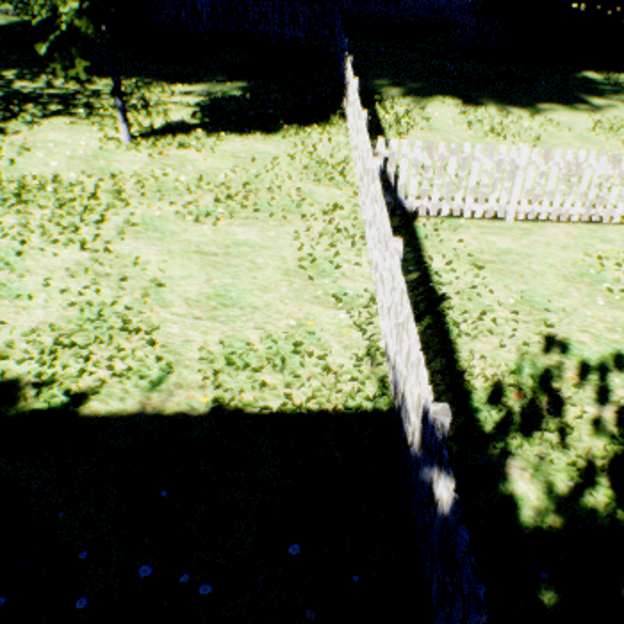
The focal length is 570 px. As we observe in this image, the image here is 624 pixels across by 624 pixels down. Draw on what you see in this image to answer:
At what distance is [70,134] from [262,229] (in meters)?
5.68

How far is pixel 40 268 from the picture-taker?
7.85 meters

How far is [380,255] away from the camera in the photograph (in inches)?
266

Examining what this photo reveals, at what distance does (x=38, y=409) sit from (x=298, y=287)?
10.6 ft

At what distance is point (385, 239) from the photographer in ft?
20.6

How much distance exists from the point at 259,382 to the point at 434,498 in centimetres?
272

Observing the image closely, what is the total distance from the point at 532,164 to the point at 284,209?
411 cm

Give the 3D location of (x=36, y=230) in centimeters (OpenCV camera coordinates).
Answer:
(-377, -114, 872)

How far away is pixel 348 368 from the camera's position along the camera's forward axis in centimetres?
611

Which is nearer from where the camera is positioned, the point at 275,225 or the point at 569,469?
the point at 569,469

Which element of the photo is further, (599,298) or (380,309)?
(599,298)

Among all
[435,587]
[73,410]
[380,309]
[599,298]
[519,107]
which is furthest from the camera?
[519,107]

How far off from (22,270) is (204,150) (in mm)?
5070

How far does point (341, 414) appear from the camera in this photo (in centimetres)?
559

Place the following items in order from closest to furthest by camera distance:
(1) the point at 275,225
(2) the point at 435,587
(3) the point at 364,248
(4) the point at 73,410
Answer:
1. (2) the point at 435,587
2. (4) the point at 73,410
3. (3) the point at 364,248
4. (1) the point at 275,225

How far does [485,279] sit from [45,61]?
16059 mm

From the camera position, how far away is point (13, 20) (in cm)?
2280

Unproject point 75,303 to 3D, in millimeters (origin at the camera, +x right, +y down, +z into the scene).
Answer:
(-2669, -94, 7143)

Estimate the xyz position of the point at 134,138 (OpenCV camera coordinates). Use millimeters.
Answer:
(-3432, -3488, 12147)

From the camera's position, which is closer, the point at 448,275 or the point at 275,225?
the point at 448,275

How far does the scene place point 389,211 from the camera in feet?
30.7

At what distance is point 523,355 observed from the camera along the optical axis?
6.35 m

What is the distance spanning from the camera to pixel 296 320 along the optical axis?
22.7 ft
